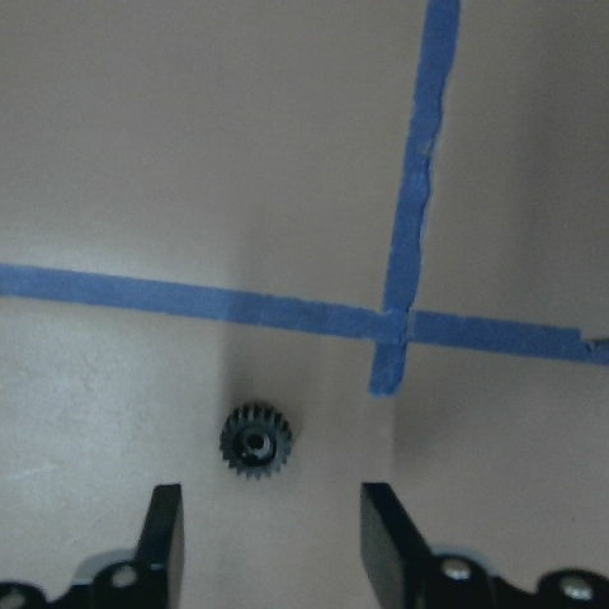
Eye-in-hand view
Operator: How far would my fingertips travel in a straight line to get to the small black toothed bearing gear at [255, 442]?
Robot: About 2.8 centimeters straight-line.
